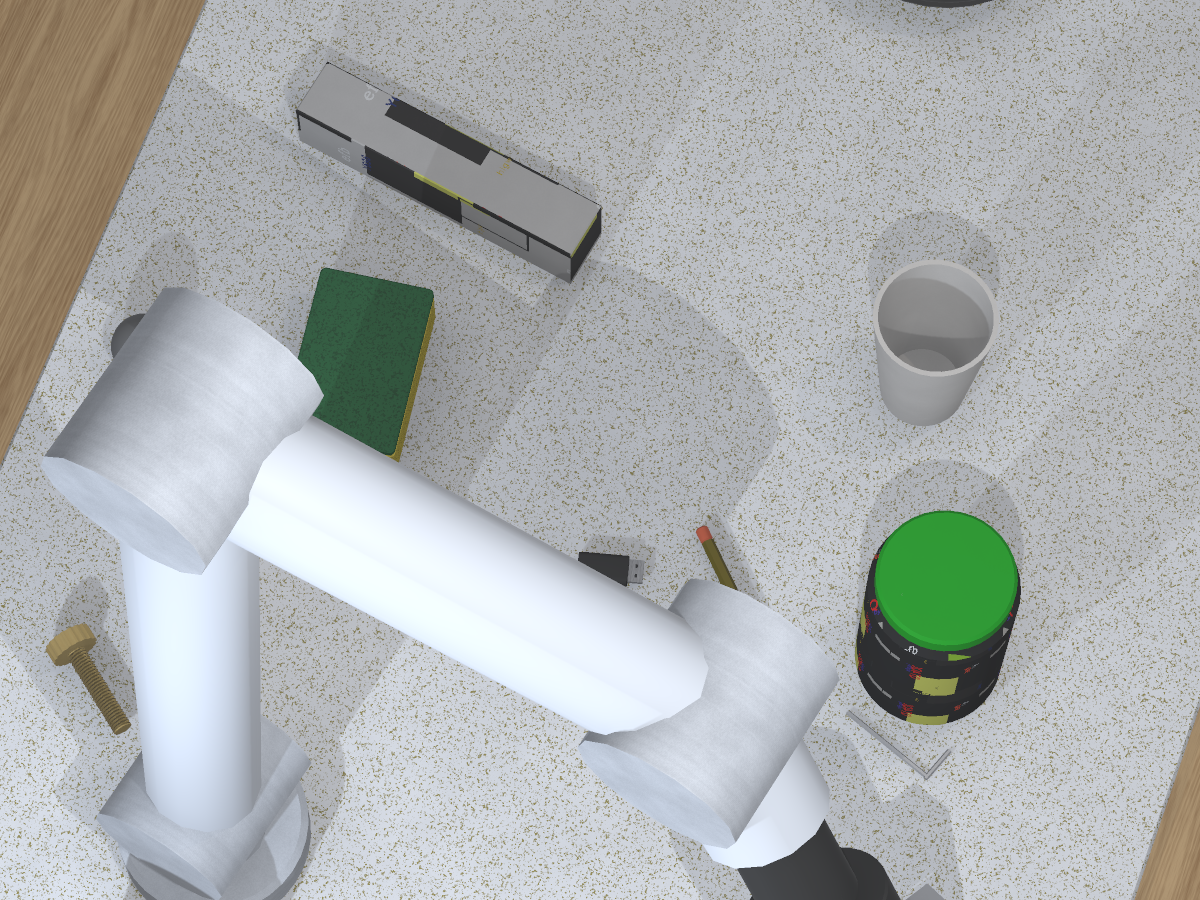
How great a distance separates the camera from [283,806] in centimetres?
267.3

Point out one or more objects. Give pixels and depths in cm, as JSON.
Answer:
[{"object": "cup", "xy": [931, 338], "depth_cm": 279.2}, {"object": "plug", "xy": [615, 566], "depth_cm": 275.0}]

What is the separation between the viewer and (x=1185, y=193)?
9.339 ft

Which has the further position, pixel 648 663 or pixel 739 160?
pixel 739 160

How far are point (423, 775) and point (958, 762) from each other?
1.031 ft

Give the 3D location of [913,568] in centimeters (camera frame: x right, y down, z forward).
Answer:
(17.6, 6.7, 260.2)

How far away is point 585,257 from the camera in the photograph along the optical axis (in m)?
2.82

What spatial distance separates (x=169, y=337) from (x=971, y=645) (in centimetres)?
75.7

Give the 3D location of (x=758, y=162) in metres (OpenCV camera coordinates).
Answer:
(0.098, -0.177, 2.852)

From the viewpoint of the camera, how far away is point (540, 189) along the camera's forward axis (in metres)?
2.79

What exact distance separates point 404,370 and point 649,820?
1.004ft

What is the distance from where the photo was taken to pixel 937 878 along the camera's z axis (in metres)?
2.70

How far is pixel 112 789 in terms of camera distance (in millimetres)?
2712

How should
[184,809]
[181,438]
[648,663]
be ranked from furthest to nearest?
[184,809] → [648,663] → [181,438]

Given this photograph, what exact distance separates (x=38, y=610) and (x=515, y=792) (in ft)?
1.00

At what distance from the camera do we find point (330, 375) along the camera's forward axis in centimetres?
276.0

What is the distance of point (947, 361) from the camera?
2.80 meters

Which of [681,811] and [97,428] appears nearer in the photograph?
[97,428]
